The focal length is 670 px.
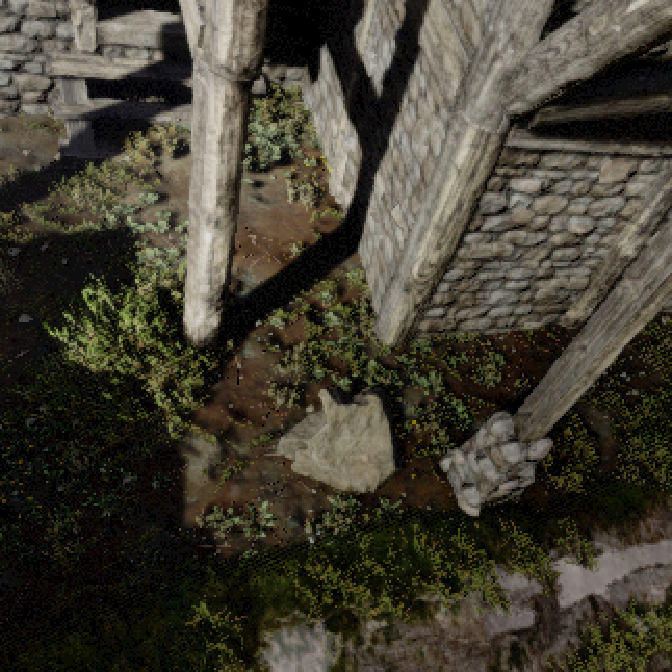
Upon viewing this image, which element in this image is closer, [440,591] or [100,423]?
[440,591]

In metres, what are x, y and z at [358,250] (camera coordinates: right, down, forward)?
(0.38, -1.10, 9.63)

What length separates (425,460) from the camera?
7.71 meters

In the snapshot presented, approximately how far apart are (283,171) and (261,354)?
10.3 feet

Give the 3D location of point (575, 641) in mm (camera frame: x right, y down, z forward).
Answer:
(2494, 3192, 6251)

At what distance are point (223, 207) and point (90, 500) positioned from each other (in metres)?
3.30

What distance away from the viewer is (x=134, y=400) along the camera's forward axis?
7.40 metres

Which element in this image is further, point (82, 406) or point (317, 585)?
point (82, 406)

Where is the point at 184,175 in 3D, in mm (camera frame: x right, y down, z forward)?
(-2006, -2106, 10447)

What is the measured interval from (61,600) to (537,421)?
492cm

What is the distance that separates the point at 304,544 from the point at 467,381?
9.79ft

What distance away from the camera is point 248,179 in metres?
10.2

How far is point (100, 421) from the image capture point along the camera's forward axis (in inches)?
307

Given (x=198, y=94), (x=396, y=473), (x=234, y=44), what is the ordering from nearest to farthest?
(x=234, y=44) < (x=198, y=94) < (x=396, y=473)

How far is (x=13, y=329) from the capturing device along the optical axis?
335 inches

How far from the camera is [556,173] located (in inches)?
275

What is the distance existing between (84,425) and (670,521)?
22.4ft

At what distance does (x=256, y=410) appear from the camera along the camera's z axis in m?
7.97

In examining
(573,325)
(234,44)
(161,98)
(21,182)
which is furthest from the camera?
(161,98)

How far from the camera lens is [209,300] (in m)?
7.61

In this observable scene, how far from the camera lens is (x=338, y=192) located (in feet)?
33.2

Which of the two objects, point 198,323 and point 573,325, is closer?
point 198,323

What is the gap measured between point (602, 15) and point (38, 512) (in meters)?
6.70
